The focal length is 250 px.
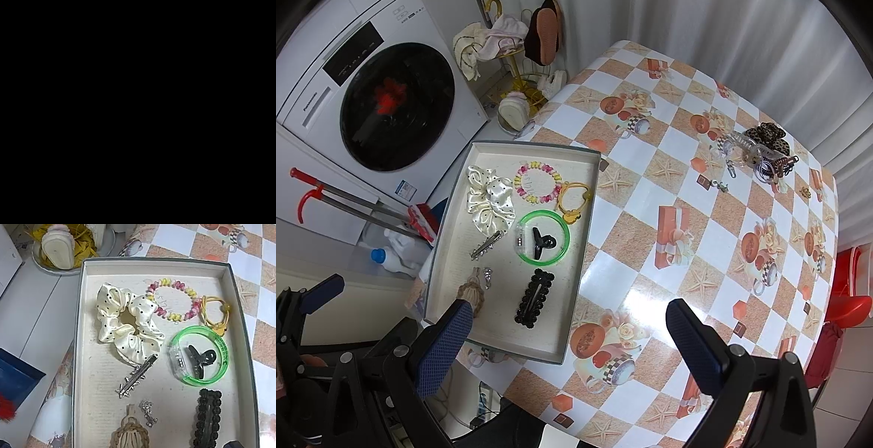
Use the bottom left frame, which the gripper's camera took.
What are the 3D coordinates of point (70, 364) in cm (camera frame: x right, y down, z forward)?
(-8.8, 3.6, 31.7)

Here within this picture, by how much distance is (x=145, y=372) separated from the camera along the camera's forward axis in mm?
306

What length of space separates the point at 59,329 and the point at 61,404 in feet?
2.318

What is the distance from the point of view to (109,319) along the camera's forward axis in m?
0.297

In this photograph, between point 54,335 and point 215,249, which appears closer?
point 215,249

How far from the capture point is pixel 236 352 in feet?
1.045

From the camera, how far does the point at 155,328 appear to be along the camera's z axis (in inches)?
12.40

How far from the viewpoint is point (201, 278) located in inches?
14.55

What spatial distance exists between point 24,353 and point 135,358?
75.5 centimetres

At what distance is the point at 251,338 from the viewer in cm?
33.9

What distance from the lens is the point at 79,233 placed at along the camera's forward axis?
3.281 feet

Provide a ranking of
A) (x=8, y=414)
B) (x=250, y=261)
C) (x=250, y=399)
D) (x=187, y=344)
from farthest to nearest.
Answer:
(x=8, y=414), (x=250, y=261), (x=187, y=344), (x=250, y=399)

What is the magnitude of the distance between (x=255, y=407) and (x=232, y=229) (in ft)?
1.090

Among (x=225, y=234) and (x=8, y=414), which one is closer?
(x=225, y=234)

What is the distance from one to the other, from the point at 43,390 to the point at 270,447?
30.79 inches

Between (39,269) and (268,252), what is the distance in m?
0.965

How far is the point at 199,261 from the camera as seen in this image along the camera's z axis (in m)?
0.347

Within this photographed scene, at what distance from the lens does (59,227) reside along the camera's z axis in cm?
85.8

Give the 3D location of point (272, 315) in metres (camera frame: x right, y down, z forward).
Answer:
(0.211, -0.038, 0.358)

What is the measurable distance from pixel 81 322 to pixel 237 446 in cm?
25.3

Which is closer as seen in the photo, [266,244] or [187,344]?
[187,344]

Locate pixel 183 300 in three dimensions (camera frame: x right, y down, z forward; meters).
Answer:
(0.063, -0.050, 0.349)

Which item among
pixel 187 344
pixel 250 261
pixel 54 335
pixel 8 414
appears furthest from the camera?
pixel 54 335
